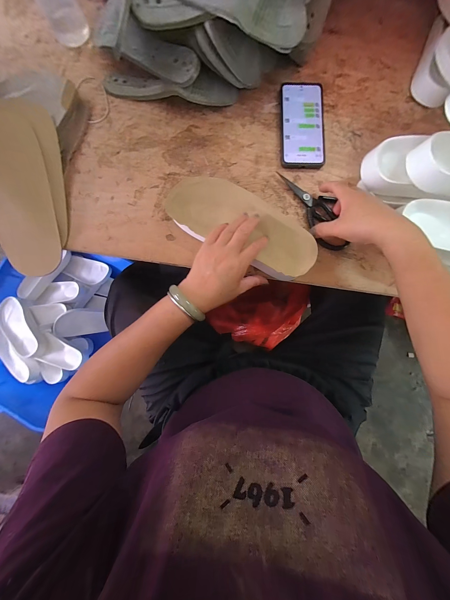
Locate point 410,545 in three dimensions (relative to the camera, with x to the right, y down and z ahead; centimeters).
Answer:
(13.7, 18.1, 16.0)

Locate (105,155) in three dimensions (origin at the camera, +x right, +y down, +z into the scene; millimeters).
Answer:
(-214, -259, 388)

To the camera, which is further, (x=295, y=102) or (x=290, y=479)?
(x=295, y=102)

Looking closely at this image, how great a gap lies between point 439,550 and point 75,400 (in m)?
0.385

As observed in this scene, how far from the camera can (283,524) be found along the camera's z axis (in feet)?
0.566

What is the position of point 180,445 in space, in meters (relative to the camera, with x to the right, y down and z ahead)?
(-0.044, 0.146, 0.218)

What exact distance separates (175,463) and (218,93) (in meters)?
0.556

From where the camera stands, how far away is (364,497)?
0.589 ft

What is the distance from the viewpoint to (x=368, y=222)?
28.2 cm

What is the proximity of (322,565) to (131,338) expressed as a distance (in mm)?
287

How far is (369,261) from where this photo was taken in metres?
0.376

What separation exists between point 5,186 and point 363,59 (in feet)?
2.250

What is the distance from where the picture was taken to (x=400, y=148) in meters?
0.325

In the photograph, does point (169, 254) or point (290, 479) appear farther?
point (169, 254)

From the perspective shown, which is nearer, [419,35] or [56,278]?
[419,35]

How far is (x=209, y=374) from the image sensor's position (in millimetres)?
410

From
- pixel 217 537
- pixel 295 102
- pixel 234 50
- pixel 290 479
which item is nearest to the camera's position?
pixel 217 537

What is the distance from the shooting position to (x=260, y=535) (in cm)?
16.5

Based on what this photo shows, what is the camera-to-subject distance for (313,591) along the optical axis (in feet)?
0.481

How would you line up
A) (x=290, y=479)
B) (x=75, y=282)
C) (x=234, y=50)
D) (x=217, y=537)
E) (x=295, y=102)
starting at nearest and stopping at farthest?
(x=217, y=537) < (x=290, y=479) < (x=234, y=50) < (x=295, y=102) < (x=75, y=282)

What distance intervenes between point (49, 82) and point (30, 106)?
6.6 centimetres

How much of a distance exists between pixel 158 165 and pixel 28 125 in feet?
0.670

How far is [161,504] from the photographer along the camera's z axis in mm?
175
